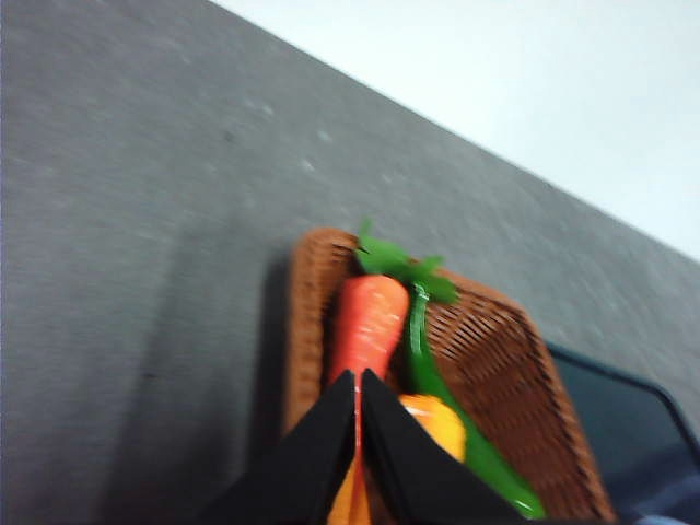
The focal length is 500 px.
Report the depth value at the basket at [491, 362]. Answer: Its depth is about 369 millimetres.
how far apart the basket at [491, 362] and the point at [68, 50] Answer: Close to 420 millimetres.
Would you say the carrot at [370, 322] lies more than 150 millimetres from where the camera is? Answer: yes
Is the separation between the point at [68, 62] and the camera under 200 millimetres? Answer: no
